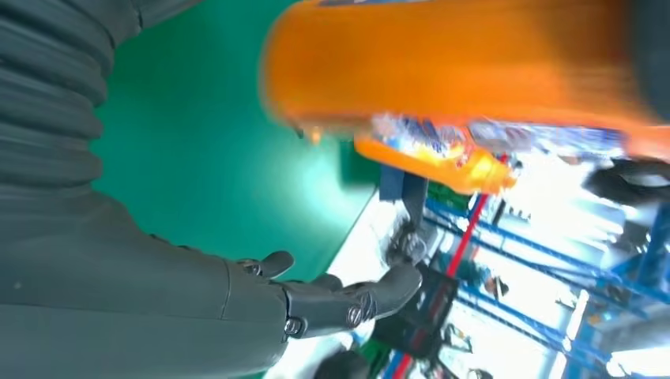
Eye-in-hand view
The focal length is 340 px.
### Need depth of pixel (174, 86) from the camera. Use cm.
31.1

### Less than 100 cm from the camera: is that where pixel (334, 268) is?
yes

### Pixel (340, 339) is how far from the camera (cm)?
101.0

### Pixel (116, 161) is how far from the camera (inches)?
11.5

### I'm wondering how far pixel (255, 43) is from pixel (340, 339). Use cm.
88.2

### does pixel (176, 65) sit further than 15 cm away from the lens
yes

